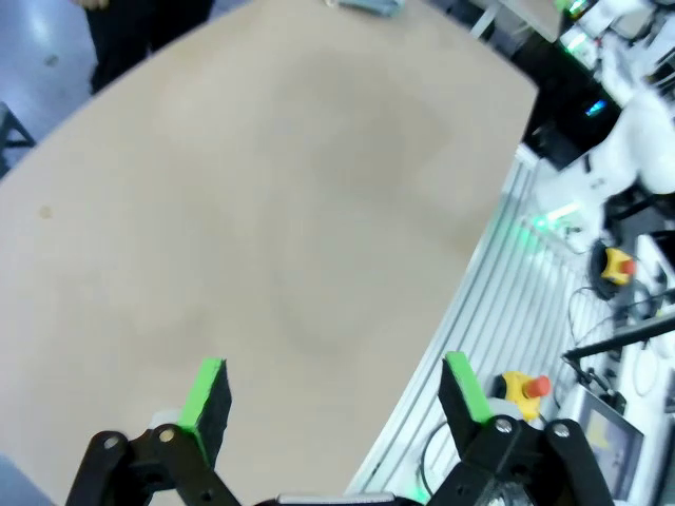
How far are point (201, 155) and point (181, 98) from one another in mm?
109

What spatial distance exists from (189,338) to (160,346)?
0.033 meters

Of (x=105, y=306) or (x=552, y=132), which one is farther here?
(x=552, y=132)

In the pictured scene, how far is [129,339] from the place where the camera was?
1.208 feet

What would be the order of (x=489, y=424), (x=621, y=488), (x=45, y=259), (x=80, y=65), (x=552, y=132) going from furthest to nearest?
(x=552, y=132) > (x=80, y=65) > (x=621, y=488) > (x=45, y=259) > (x=489, y=424)

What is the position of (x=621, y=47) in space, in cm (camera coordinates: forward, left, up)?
(161.4, -175.9, 130.4)

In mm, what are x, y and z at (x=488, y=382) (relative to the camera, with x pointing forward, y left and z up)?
(643, -281, -225)

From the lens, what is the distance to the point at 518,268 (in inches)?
29.81

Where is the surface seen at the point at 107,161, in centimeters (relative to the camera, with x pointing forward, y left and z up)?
(42.5, 29.7, 12.7)

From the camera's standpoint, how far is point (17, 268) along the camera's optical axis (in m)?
0.344

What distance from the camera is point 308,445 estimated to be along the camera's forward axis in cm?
39.1

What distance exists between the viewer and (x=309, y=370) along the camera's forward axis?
42.2 centimetres

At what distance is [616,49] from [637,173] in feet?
5.624

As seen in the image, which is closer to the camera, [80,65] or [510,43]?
[80,65]

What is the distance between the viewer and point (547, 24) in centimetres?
126.0

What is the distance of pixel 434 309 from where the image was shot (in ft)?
1.637

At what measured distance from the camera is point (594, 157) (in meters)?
0.687

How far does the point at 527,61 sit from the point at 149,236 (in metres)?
1.886

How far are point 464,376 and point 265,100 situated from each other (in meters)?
0.517

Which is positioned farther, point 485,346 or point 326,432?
point 485,346

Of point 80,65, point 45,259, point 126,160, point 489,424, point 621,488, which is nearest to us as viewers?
point 489,424

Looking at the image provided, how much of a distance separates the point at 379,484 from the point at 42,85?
198.6cm

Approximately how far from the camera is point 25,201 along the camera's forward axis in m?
0.371
